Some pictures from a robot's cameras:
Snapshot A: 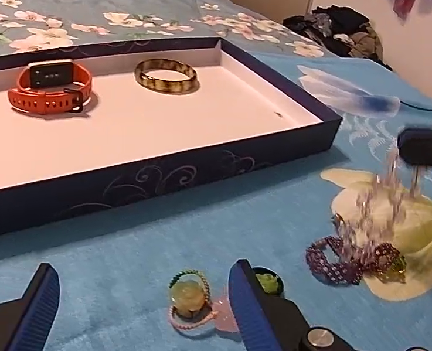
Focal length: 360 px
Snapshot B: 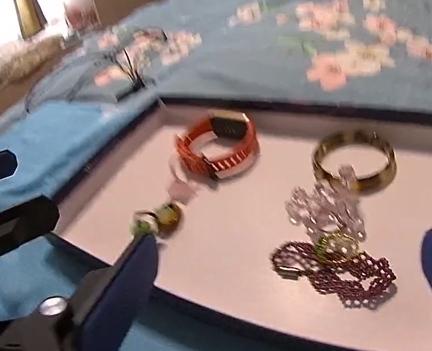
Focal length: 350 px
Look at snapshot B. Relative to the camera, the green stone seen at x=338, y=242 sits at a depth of 198 millimetres.
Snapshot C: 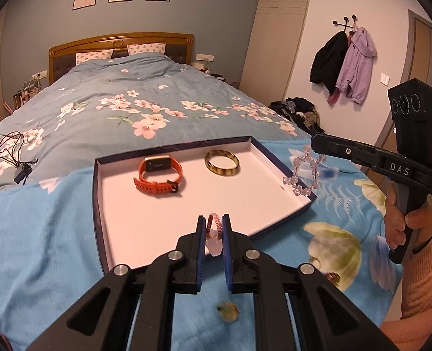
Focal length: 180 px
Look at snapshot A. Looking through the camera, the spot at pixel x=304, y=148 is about 279 millimetres away.
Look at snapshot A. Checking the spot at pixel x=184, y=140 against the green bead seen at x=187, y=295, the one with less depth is the green bead seen at x=187, y=295.
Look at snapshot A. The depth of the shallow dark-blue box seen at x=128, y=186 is 197 millimetres.
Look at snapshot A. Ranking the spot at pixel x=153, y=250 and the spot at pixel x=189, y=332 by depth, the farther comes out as the spot at pixel x=153, y=250.
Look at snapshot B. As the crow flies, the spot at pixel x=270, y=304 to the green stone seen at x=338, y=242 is 55 millimetres.
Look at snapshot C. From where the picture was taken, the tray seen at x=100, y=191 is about 211 millimetres away.
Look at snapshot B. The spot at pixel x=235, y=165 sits 277 millimetres from the camera.
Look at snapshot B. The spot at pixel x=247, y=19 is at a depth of 750 millimetres.
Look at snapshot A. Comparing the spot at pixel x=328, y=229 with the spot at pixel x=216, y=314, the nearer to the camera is the spot at pixel x=216, y=314.
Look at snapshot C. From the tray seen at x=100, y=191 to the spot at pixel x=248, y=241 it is 215 millimetres.
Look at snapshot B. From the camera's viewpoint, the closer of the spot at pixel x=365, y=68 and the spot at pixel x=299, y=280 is the spot at pixel x=299, y=280.
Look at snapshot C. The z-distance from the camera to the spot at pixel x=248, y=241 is 92 millimetres.
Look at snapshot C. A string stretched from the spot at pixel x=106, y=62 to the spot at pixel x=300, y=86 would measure 2022 millimetres.
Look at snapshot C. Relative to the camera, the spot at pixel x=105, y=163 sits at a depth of 233 millimetres.
